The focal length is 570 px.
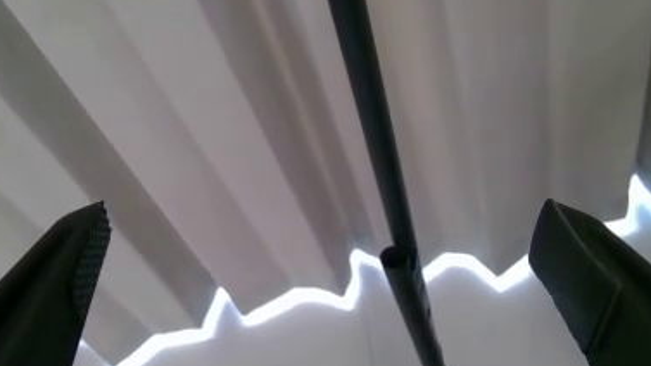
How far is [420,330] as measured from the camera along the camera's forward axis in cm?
58.9

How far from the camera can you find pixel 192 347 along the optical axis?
1329 mm

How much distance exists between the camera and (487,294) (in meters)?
1.239

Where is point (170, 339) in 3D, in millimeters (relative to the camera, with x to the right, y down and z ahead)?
(-388, 388, 1352)

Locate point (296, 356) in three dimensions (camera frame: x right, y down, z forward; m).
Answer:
(-0.069, 0.395, 1.259)

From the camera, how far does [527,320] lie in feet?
3.898

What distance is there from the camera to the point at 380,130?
1.374 feet

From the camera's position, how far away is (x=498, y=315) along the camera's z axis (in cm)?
120.8

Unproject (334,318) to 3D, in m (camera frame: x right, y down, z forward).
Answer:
(0.017, 0.313, 1.291)

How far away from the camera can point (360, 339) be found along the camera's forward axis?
1248mm

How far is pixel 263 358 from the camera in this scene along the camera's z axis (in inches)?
50.16

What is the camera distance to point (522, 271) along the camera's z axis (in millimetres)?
1239
